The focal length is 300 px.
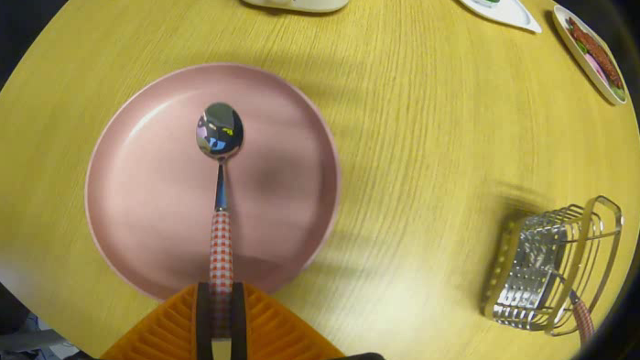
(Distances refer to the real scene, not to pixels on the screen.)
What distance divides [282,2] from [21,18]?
2.713 feet

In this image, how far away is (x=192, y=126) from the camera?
22.8 centimetres

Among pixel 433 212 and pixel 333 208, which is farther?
pixel 433 212

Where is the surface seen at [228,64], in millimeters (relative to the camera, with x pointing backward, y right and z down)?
(-219, -69, -109)

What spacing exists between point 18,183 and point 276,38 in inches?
13.99

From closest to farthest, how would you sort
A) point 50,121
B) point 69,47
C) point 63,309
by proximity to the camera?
point 63,309, point 50,121, point 69,47

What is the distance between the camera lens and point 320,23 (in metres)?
0.274

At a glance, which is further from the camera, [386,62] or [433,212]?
[386,62]

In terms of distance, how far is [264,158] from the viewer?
225 mm

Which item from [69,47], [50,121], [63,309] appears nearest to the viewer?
[63,309]

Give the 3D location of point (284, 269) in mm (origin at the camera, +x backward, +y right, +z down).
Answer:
(-195, -21, 70)

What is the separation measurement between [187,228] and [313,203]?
98mm

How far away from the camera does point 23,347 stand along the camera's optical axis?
0.469 meters

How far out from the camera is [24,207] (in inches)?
8.29

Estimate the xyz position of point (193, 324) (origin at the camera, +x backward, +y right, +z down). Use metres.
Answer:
(-0.094, -0.043, 0.064)

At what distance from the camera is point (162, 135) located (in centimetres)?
22.4

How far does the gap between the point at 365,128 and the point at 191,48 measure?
20.0 cm

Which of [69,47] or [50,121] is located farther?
[69,47]

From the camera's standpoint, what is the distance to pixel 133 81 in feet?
0.824

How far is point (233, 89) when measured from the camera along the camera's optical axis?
234mm

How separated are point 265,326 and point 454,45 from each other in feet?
1.073

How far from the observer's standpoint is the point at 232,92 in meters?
0.234

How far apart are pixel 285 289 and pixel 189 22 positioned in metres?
0.332
